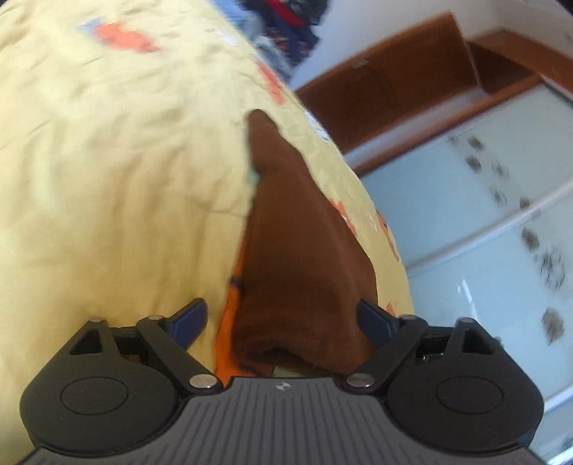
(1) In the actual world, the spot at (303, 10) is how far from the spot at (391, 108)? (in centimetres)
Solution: 137.1 centimeters
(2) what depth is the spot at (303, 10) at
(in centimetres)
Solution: 126.3 centimeters
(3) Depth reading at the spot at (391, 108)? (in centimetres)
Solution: 225.6 centimeters
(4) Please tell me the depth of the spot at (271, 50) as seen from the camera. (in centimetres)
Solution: 151.0 centimeters
